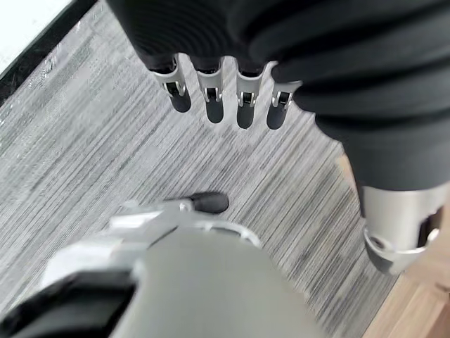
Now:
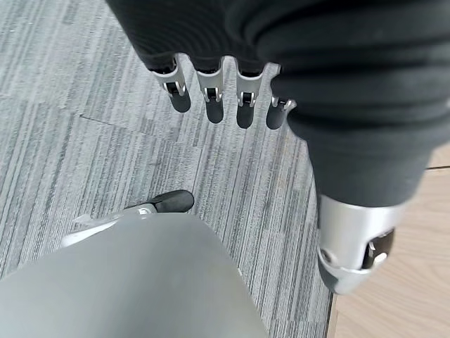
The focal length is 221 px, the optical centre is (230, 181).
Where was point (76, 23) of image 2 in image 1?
hidden
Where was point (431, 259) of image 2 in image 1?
out of view
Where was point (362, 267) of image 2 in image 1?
on the gripper
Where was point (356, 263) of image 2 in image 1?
on the gripper
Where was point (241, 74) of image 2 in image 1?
on the gripper
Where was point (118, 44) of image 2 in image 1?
hidden
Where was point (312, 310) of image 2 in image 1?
out of view
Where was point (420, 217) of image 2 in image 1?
out of view
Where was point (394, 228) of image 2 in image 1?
on the gripper
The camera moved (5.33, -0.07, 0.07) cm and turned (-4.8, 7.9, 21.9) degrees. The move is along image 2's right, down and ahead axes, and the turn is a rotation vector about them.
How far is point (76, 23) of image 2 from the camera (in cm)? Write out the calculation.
Same point in image 1: hidden, so can't triangulate
Depth by eye ≈ 57.4 cm
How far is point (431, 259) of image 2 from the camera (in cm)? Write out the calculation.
Same point in image 1: out of view, so can't triangulate
Depth by eye ≈ 46.6 cm
